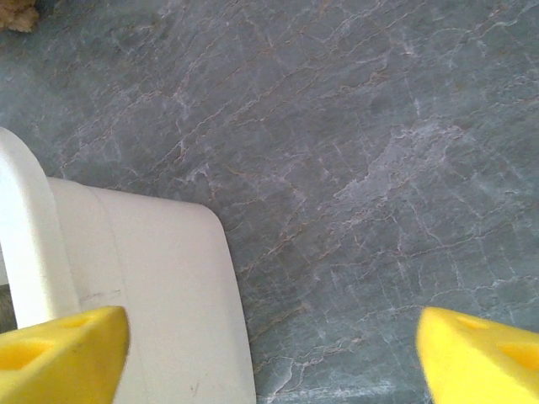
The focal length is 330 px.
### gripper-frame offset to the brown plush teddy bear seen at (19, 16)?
9.9 in left; 3.7 in up; 11.9 in forward

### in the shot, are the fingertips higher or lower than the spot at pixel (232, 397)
higher

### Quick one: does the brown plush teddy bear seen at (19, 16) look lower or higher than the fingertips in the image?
higher

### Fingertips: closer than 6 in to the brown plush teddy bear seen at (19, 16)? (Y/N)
N

